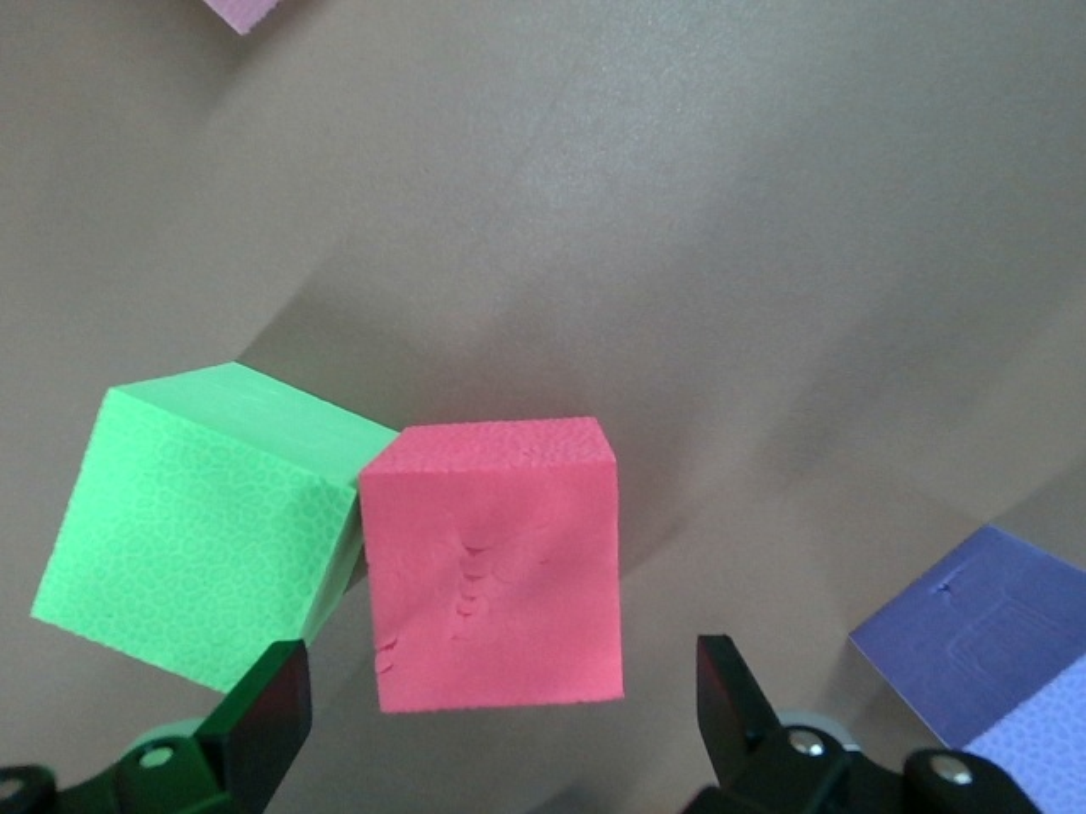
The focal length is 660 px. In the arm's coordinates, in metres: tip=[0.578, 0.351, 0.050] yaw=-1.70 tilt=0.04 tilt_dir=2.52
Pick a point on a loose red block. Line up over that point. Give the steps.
Loose red block: pixel (491, 567)
Going straight down, the gripper lands at: (503, 648)
Gap right in the picture ≈ -0.002 m
Gap up in the picture ≈ 0.023 m
Picture right, in the arm's axes = (cos(yaw), sin(yaw)) = (cos(-1.70), sin(-1.70)) = (-0.129, -0.992)
Picture up, in the arm's axes = (-sin(yaw), cos(yaw)) = (0.992, -0.129)
Move = gap right * picture right + gap up * picture up = -0.002 * (-0.129, -0.992) + 0.023 * (0.992, -0.129) = (0.023, -0.001) m
New position = tip + move = (0.578, 0.351) + (0.023, -0.001) = (0.601, 0.350) m
Distance to move = sqrt(0.023^2 + (-0.001)^2) = 0.023 m
Lined up before the move (within 0.02 m)? 0.023 >= 0.02, so no
